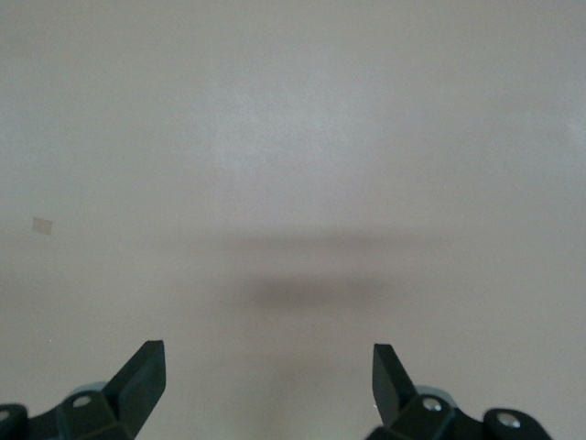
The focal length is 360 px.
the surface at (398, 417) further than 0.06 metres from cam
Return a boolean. True
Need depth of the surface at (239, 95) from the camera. Approx. 0.534 metres
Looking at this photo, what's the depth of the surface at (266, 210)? Approx. 0.557 metres
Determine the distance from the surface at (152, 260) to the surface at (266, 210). Approx. 0.203 metres
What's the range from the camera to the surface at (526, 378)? Approx. 0.596 metres
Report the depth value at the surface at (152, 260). Approx. 0.569 metres
